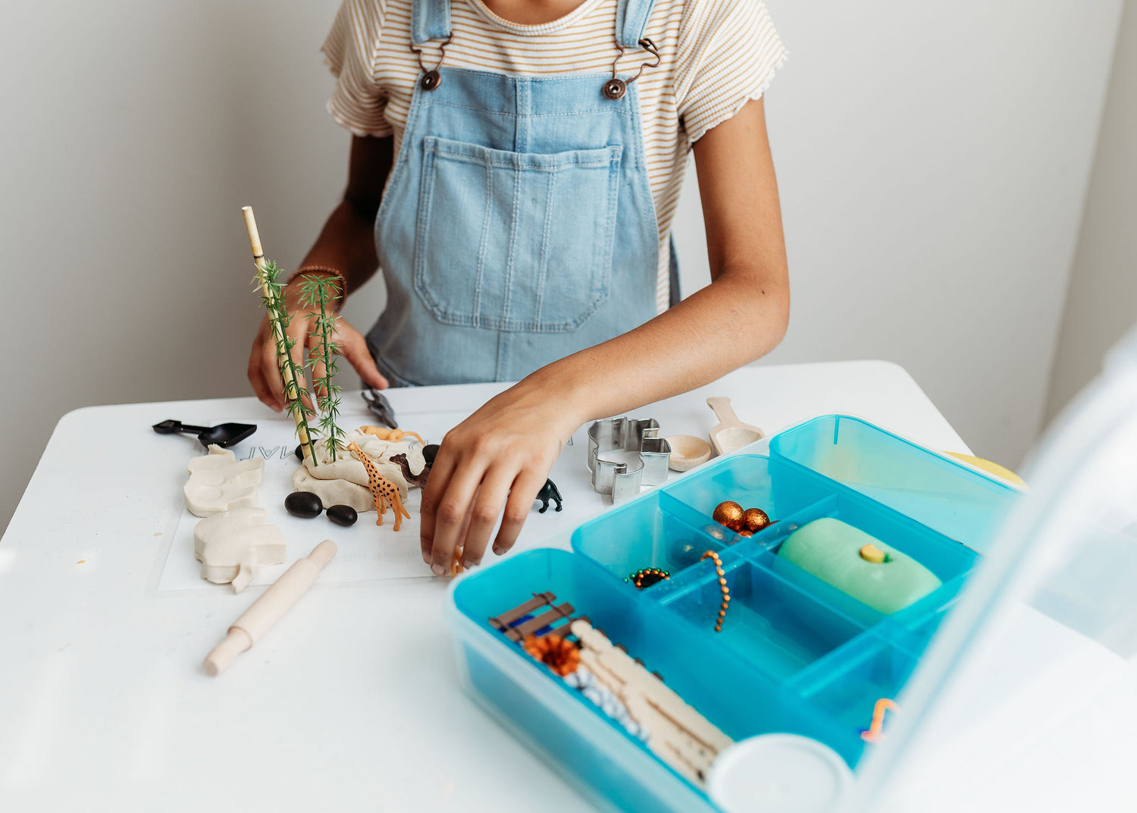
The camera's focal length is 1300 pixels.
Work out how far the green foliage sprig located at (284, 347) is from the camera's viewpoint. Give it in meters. 0.885 m
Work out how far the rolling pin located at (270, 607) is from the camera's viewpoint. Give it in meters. 0.752 m
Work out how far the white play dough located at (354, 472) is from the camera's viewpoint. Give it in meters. 0.868 m
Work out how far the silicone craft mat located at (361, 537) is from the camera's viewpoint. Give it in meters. 0.835 m
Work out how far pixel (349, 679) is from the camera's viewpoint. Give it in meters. 0.722 m
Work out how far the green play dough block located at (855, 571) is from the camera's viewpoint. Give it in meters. 0.723 m
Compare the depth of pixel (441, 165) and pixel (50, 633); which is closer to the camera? pixel (50, 633)
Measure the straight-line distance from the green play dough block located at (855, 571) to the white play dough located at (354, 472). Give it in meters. 0.339 m
